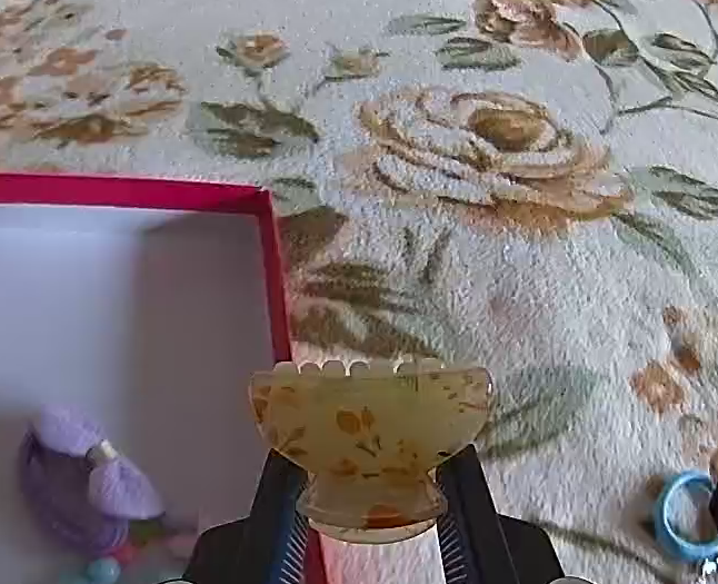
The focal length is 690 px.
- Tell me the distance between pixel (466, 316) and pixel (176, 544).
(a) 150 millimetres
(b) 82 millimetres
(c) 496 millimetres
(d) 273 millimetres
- a
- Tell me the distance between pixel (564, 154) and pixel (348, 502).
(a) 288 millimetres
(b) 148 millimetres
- a
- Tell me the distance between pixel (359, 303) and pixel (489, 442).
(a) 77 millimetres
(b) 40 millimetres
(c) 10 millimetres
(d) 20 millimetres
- a
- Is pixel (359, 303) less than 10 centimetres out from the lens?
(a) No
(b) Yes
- a
